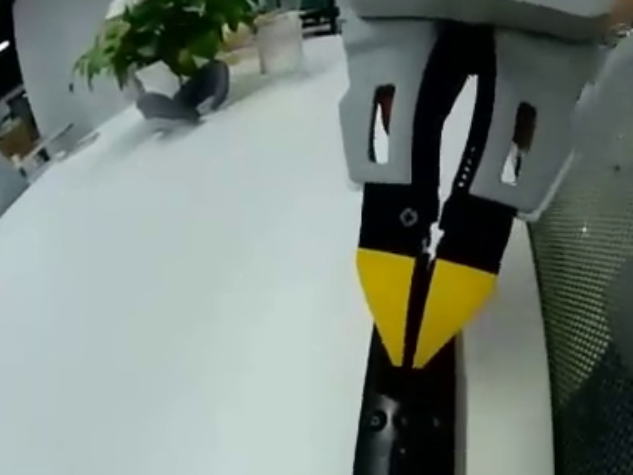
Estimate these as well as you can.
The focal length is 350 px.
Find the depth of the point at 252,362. ~17.4 cm
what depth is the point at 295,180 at ~31.2 cm
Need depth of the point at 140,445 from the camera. ~14.9 cm
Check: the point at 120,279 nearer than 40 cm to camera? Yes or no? Yes
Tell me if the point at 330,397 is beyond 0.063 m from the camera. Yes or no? Yes
